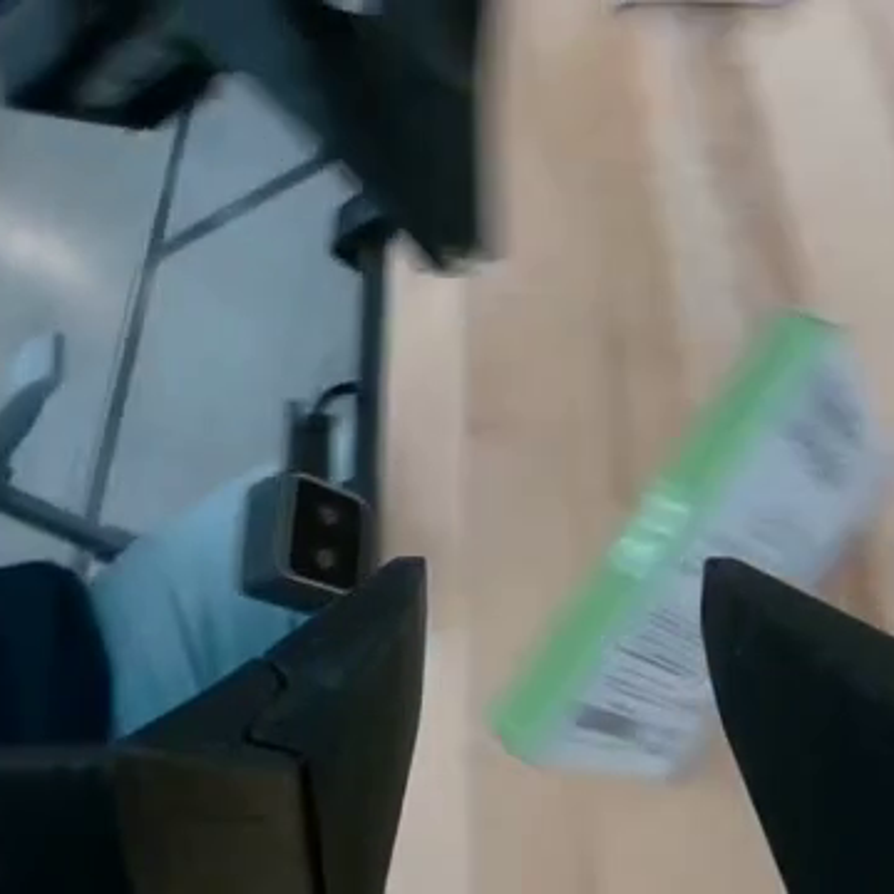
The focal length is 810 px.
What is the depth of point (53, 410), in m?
2.483
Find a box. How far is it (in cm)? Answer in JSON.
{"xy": [766, 492], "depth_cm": 18.7}
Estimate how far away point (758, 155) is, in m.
0.302
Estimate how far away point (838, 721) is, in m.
0.072
